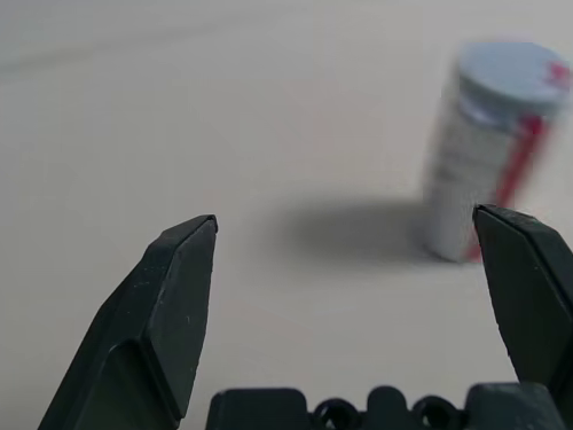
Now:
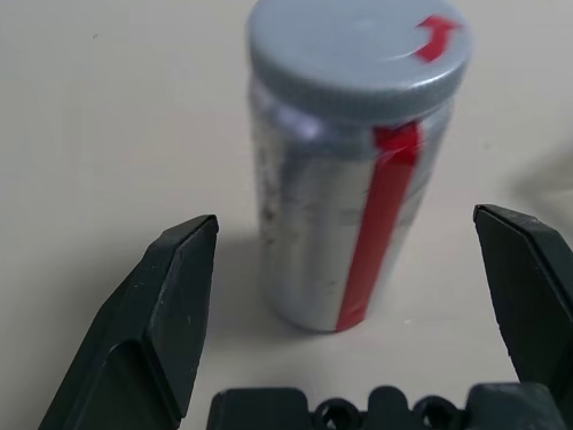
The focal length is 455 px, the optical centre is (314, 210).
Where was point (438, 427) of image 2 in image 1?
on the gripper
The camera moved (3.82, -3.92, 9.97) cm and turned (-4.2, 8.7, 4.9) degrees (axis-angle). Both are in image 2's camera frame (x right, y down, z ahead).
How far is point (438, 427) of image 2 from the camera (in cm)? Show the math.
In image 1: it moves with the camera, so can't triangulate
Depth ≈ 6.4 cm
